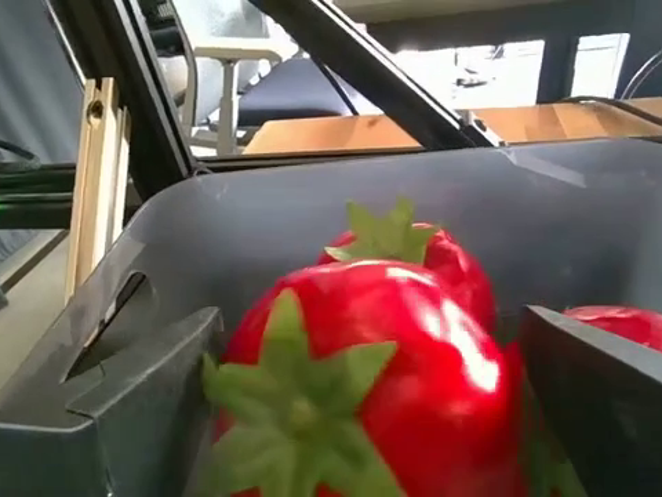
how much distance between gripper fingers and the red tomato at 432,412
about 0.031m
